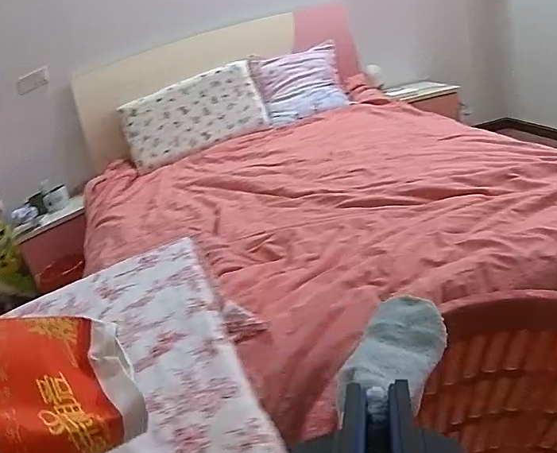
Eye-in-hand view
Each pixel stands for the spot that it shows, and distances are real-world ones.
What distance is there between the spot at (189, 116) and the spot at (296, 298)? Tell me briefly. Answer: Close to 1629 mm.
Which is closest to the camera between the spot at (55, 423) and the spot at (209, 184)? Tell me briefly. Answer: The nearer one is the spot at (55, 423).
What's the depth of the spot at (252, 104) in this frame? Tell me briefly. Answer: Around 2374 mm.
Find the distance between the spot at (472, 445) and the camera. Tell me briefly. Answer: 411 mm or so.
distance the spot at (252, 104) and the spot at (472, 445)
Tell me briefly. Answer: About 2150 mm.
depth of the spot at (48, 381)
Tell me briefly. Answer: The depth is 179 mm.
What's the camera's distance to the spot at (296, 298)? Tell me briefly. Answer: Somewhere near 904 mm.
